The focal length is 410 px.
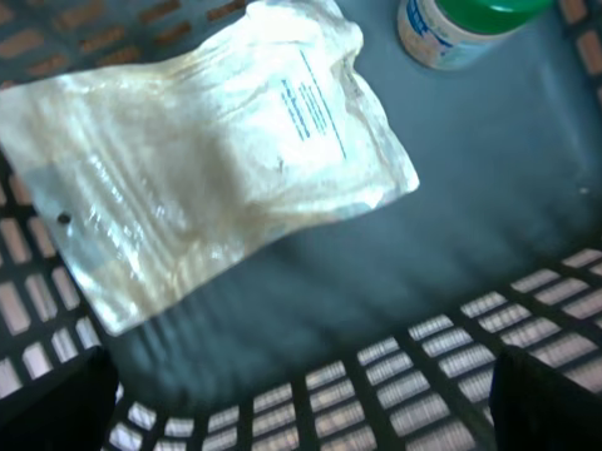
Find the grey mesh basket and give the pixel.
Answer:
(511,176)

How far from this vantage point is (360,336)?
27.8cm

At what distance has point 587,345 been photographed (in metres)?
0.190

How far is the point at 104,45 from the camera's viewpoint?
0.223 m

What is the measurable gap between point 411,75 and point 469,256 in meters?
0.129

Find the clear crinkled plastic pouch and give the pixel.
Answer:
[197,163]

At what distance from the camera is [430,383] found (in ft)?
0.688

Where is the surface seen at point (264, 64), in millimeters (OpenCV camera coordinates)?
(-23, -98, 246)

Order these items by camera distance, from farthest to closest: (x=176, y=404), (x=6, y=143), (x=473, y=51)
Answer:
1. (x=176, y=404)
2. (x=473, y=51)
3. (x=6, y=143)

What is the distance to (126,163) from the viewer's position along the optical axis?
241 mm

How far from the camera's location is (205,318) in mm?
273

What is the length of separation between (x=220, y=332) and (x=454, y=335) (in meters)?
0.148

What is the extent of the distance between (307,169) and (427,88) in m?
0.104

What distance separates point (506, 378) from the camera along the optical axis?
0.079 m

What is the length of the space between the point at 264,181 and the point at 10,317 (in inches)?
5.99

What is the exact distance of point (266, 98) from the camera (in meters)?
0.247

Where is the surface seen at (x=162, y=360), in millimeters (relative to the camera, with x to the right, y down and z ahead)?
(-94, 91, 271)

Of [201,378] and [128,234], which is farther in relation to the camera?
[201,378]

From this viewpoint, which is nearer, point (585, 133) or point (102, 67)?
point (102, 67)
